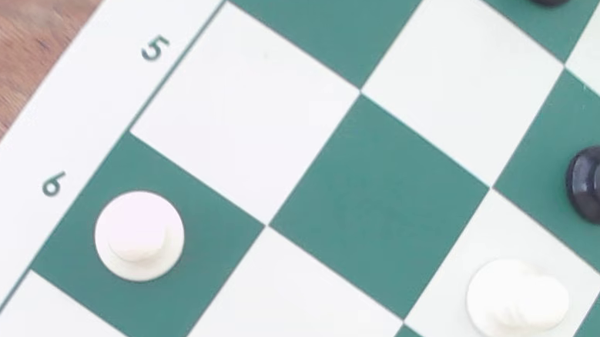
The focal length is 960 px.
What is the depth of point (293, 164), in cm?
20.6
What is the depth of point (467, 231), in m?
0.206
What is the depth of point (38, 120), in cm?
20.8
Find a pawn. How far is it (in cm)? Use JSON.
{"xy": [139, 235], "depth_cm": 19.9}
